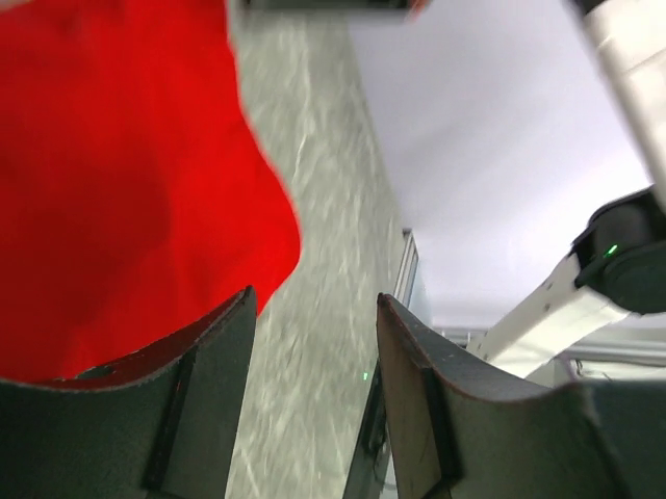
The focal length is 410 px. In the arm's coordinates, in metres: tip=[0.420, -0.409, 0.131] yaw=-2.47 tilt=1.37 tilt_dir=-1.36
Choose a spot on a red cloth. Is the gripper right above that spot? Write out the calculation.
Red cloth: pixel (147, 208)
Spot straight below the gripper: (159, 304)
Offset right in the image ≈ -0.011 m
Offset up in the image ≈ 0.042 m
Image right, in the arm's axes = (cos(yaw), sin(yaw)) = (cos(-2.47), sin(-2.47)) = (-0.783, -0.622)
Image up, in the arm's axes = (-sin(yaw), cos(yaw)) = (0.622, -0.783)
Move = offset right × image right + offset up × image up = -0.011 × (-0.783, -0.622) + 0.042 × (0.622, -0.783) = (0.035, -0.026) m
Goal = tip + move = (0.420, -0.409) + (0.035, -0.026) = (0.455, -0.435) m
Length of the move = √(0.035² + (-0.026)²) = 0.044 m
Lined up (within 0.02 m)? 0.044 ≥ 0.02, so no
